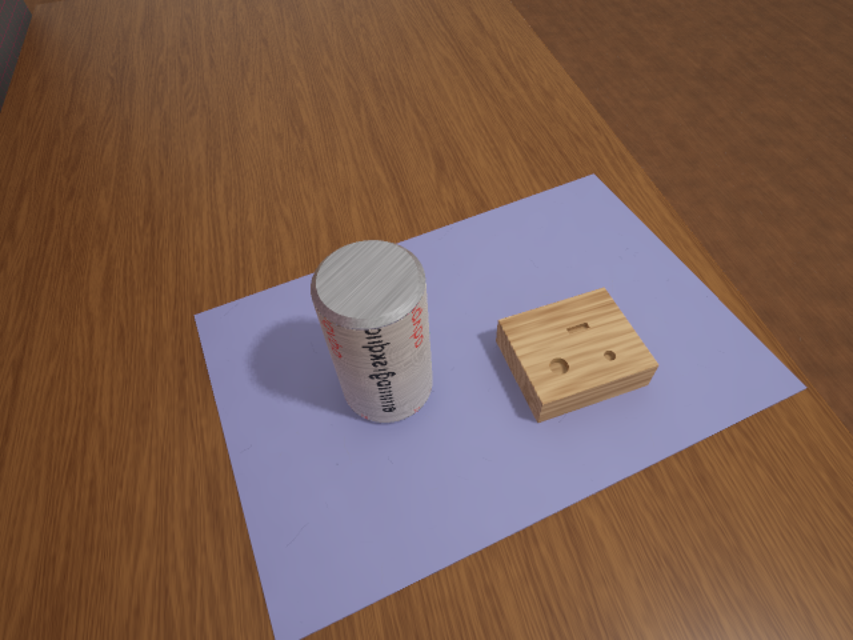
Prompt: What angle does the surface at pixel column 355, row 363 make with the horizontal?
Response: 90°

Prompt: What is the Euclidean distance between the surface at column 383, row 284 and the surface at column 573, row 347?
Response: 156 mm

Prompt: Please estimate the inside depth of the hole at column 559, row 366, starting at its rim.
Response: 6 mm

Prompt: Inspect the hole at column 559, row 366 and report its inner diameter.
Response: 13 mm

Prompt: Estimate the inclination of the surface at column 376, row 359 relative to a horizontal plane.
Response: 90°

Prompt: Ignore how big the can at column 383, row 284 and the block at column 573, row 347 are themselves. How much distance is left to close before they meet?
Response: 56 mm

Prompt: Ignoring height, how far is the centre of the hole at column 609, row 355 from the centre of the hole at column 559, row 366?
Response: 37 mm

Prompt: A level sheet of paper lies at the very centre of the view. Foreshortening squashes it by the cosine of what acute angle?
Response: 36°

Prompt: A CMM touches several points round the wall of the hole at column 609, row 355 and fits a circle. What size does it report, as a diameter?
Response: 8 mm

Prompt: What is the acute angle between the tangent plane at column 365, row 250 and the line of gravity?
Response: 90°

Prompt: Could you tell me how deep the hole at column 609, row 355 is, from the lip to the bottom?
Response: 6 mm

